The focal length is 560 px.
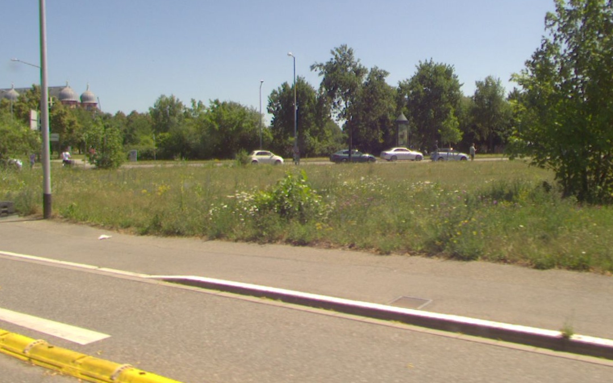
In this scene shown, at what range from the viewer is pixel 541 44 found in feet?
40.2

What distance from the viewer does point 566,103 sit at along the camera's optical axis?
1365 cm

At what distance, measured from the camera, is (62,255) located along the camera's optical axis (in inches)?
350

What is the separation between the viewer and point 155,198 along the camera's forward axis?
50.0 feet

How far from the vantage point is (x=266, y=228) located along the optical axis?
918cm

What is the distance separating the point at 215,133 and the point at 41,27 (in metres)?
62.2

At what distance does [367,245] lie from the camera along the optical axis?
808 cm

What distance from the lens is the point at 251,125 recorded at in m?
74.0

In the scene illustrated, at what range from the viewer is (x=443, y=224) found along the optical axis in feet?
25.3

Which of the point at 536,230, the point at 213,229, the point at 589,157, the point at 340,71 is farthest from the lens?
the point at 340,71

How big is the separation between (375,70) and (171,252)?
44.8 metres

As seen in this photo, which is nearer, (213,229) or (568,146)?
(213,229)

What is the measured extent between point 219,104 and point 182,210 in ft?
211

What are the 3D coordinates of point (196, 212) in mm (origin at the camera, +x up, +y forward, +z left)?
(-362, 10661, 2019)

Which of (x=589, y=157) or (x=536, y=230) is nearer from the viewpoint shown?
(x=536, y=230)

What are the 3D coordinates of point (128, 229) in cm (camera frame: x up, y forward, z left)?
(-67, 1111, 336)

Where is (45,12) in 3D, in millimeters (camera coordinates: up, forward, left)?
(3735, 12368, 5579)

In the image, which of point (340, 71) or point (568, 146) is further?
point (340, 71)

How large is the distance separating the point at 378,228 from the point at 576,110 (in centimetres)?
600

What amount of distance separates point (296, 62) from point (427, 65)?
3294 cm

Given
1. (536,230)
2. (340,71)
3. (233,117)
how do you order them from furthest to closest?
1. (233,117)
2. (340,71)
3. (536,230)

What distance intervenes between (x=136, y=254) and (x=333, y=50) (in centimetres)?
4509

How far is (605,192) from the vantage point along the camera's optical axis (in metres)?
12.1
